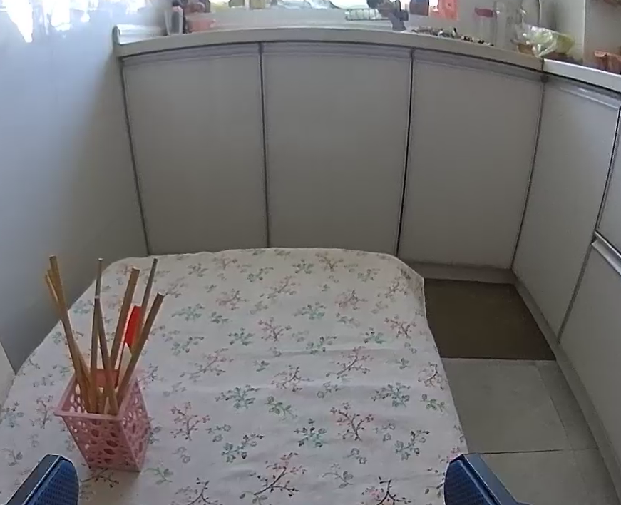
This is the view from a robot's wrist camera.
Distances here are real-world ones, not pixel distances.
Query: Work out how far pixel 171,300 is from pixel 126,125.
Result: I'd say 72.1 cm.
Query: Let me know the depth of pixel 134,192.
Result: Depth: 127.8 cm.
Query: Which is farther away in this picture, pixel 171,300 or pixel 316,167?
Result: Pixel 316,167 is the more distant one.
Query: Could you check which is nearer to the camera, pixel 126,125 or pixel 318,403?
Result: pixel 318,403
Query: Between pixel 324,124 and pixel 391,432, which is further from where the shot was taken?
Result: Pixel 324,124 is deeper.
